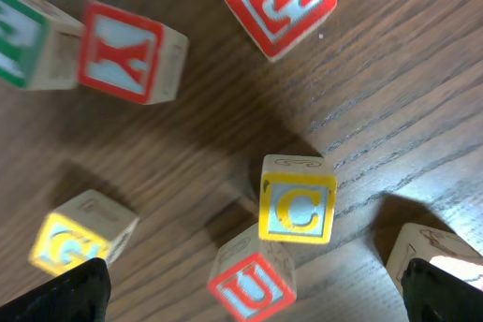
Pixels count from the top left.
If this picture were rotated 180 degrees, would the yellow-faced cube at pixel x=298, y=195 end up to the right or left of the green-bordered airplane cube at pixel x=19, y=36? Answer: left
If you tore the picture into two strips with a vertical tear separating the green-bordered airplane cube at pixel x=19, y=36 from the red-bordered cube at pixel x=279, y=21, which strip would the red-bordered cube at pixel x=279, y=21 be on, the right or left strip? Answer: right
In the camera view, which side of the red-lettered cube at pixel x=133, y=52, left or right, faces toward the gripper? Answer: right
Which side of the gripper, from the camera's view, would an incorrect description put the red-lettered cube at pixel x=133, y=52 on, left or right? Answer: right
